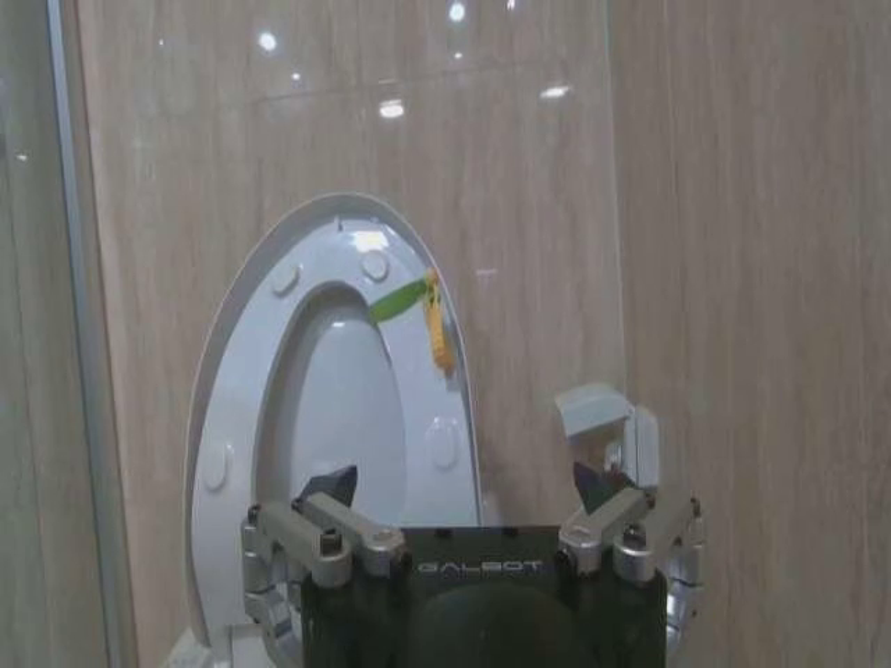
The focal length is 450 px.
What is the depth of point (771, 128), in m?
0.42
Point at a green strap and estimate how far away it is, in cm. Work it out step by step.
Position in the image: (404, 298)
Edge pixels: (371, 317), (426, 284)
Span in pixels = √((426 - 371)² + (317 - 284)²) = 64 px
Physical span ≈ 8.2 cm
Depth = focal length × physical span / span in pixels = 450 × 8.2 / 64 = 57.7 cm
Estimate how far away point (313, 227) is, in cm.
68.6
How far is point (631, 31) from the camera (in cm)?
76.0
